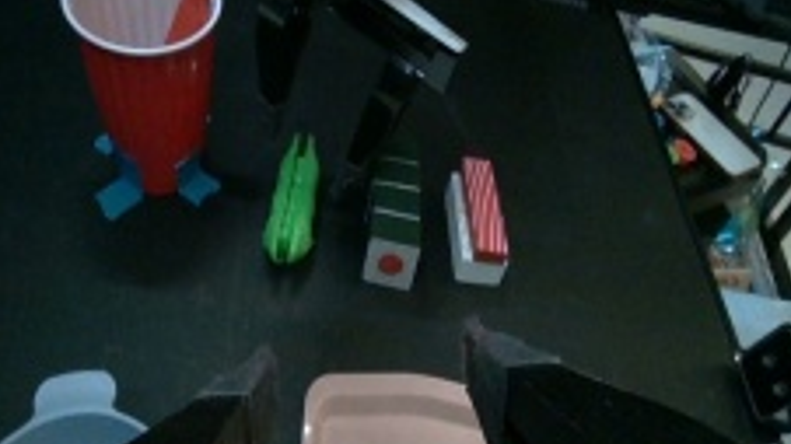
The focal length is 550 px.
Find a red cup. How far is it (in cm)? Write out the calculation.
Position in the image: (152, 96)
Edge pixels: (93, 85), (212, 44)
Size in pixels = √((212 - 93)² + (85 - 44)²) = 126 px
True size ≈ 8.0 cm
Distance from the camera = focal length × true size / size in pixels = 550 × 8.0 / 126 = 34.9 cm
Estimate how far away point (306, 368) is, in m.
0.373
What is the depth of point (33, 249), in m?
0.383
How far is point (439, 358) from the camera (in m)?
0.394
